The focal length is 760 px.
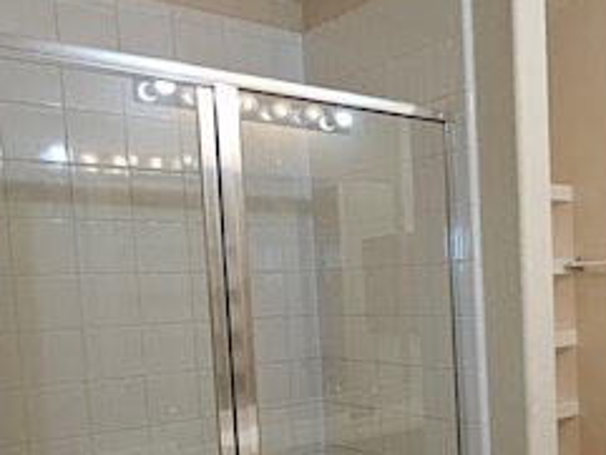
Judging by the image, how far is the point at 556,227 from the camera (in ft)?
9.79

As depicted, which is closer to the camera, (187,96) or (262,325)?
(187,96)

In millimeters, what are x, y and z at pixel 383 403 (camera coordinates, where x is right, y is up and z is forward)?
(260, -565, 2393)

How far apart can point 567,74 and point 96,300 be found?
75.8 inches

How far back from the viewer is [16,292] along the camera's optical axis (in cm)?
227

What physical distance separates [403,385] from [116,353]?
0.86 meters

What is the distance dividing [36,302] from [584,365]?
1.96 m

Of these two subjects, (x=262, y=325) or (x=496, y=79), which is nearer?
(x=496, y=79)

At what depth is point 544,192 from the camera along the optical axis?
195cm

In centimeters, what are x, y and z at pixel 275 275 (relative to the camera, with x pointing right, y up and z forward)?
(-8, -17, 259)

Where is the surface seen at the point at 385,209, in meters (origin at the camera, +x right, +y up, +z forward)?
(0.27, 0.05, 2.38)

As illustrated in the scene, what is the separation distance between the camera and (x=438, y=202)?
217 cm

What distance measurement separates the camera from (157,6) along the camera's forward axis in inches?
102

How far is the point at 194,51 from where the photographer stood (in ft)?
8.68

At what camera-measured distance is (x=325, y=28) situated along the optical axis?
2696mm

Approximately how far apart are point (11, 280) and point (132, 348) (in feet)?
1.22

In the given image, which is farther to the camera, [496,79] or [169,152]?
[169,152]

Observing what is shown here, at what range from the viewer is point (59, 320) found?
232 cm

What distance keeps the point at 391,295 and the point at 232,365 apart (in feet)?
2.06

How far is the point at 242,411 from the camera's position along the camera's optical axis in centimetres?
194

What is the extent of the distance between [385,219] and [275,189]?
402 mm
